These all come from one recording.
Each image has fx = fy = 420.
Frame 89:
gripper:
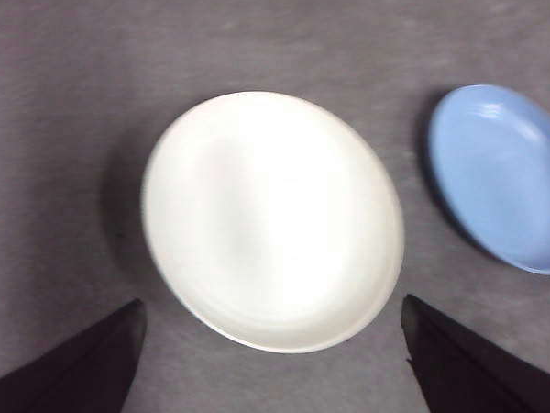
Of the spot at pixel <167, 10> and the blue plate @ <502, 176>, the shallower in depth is the spot at pixel <167, 10>.
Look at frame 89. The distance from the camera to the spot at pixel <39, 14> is 33 cm.
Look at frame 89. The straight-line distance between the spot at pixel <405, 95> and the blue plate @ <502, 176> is 13 cm.
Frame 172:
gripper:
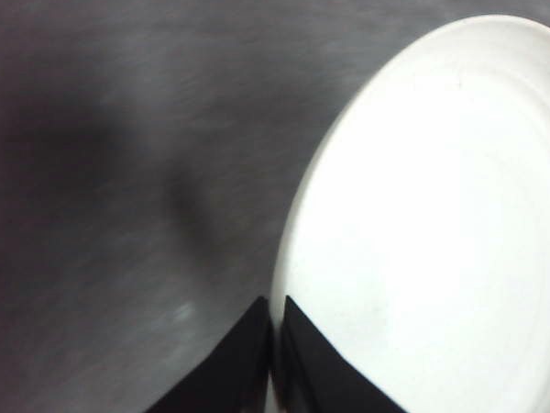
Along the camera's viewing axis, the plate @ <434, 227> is 16 cm out.
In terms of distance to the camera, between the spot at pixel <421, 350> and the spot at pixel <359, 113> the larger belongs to the spot at pixel <421, 350>.
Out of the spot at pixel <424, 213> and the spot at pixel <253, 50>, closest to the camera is the spot at pixel <424, 213>.
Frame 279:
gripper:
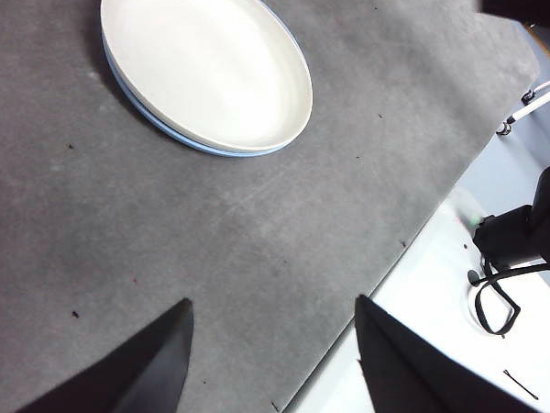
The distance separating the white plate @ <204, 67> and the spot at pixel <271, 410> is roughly 30 cm.
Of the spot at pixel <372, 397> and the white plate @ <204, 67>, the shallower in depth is the spot at pixel <372, 397>.
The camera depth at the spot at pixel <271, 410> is 31 cm.
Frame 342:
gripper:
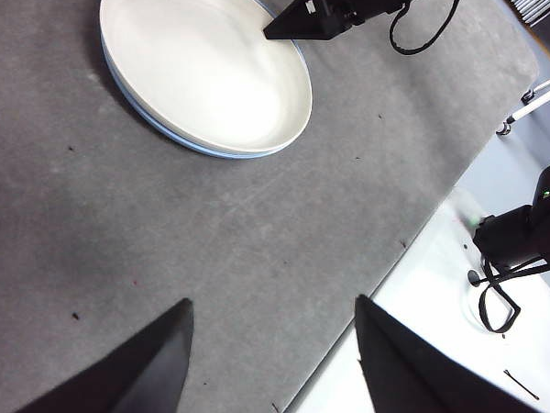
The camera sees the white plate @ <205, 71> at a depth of 39 cm.
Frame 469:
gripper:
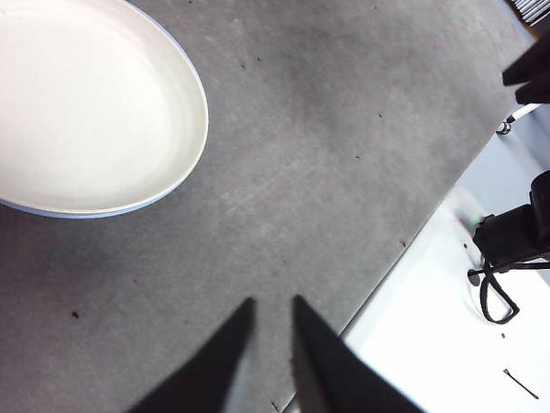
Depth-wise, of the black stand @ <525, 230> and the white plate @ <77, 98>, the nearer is the white plate.
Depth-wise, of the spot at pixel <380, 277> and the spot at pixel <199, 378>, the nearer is the spot at pixel <199, 378>.
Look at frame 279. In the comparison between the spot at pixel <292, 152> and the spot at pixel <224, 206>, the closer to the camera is the spot at pixel <224, 206>.
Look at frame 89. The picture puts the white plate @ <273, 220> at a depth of 34 cm.
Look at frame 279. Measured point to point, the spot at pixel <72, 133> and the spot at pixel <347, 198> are 26 cm apart.
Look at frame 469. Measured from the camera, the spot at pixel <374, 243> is 42 cm away.
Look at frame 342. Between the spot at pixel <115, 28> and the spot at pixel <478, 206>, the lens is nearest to the spot at pixel <115, 28>.
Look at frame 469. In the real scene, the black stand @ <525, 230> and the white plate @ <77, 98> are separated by 45 cm, point to point.
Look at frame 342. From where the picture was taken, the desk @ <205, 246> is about 33 cm away.
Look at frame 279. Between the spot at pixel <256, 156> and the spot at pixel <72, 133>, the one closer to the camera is the spot at pixel <72, 133>.
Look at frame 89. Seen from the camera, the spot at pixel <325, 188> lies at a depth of 36 cm.
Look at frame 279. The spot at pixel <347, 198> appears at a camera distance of 43 cm.
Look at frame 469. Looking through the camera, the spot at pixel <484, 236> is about 50 cm away.
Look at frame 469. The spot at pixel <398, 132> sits 51 cm from the camera.
